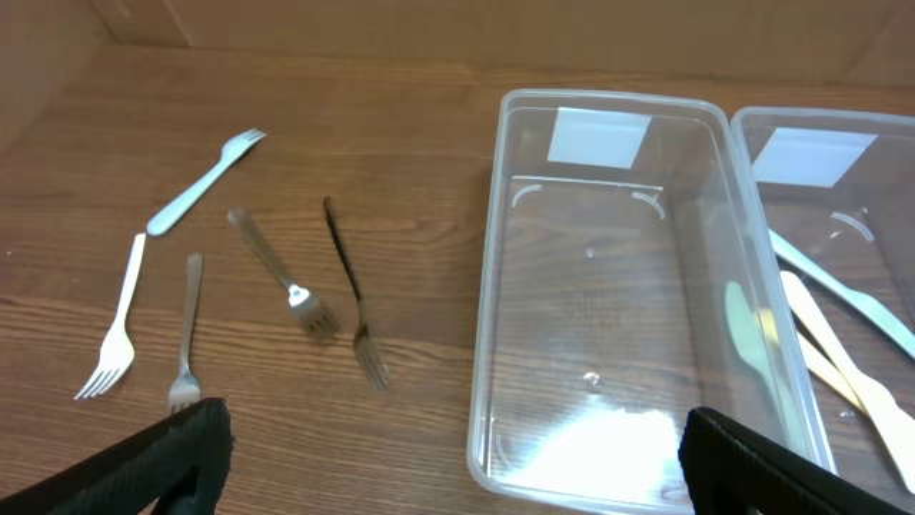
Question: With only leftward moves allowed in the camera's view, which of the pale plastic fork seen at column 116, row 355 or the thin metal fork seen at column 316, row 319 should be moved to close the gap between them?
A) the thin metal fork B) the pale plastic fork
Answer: A)

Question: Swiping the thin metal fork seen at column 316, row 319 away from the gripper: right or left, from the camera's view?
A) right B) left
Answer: B)

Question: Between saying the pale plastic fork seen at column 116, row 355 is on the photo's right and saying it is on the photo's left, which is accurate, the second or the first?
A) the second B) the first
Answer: A)

